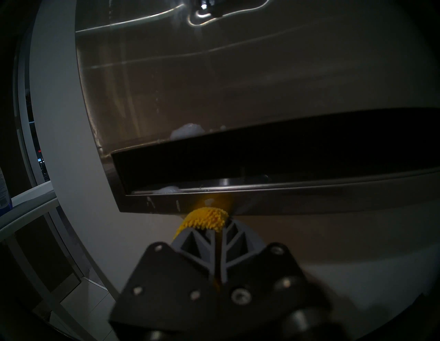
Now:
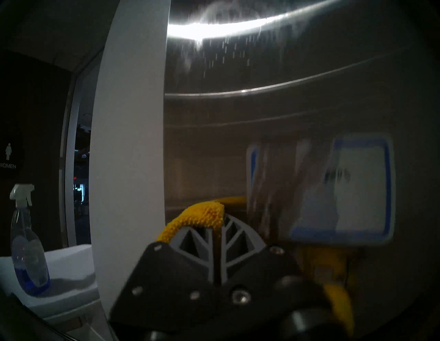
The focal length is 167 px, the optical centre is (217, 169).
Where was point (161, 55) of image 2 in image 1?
out of view
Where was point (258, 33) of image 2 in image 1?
out of view
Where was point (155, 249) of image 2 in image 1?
on the gripper
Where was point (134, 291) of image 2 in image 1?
on the gripper
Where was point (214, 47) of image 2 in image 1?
out of view
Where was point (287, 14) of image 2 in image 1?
out of view
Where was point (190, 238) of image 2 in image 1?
on the gripper
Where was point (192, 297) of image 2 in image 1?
on the gripper
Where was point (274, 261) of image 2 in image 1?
on the gripper
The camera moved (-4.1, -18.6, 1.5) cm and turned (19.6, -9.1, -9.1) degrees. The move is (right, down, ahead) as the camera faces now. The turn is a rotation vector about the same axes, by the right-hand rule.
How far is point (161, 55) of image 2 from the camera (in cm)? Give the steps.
Same point in image 1: out of view, so can't triangulate
Depth by eye: about 21.1 cm
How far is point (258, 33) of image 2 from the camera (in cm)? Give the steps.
Same point in image 1: out of view, so can't triangulate
Depth by eye: about 10.6 cm
